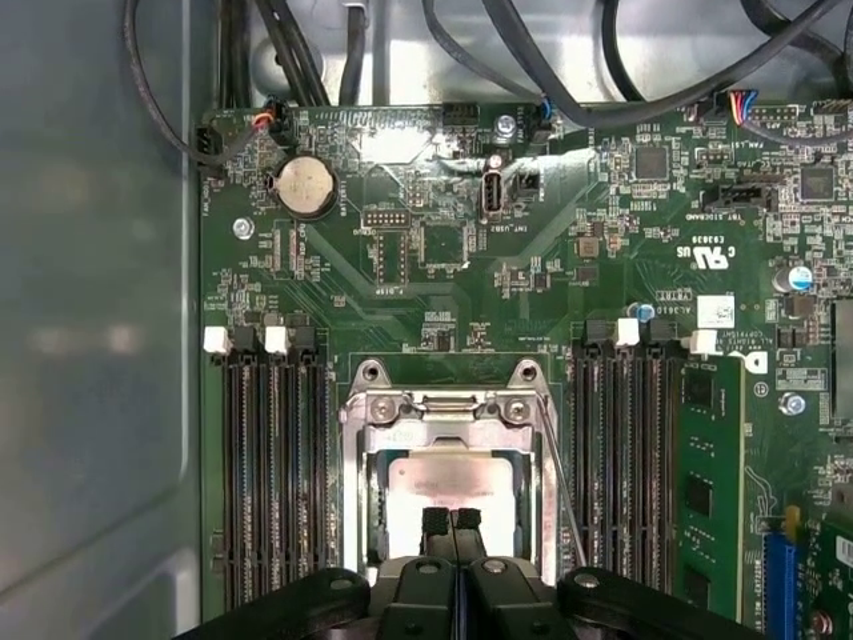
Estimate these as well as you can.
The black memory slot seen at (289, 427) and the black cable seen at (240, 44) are 14.9 cm apart.
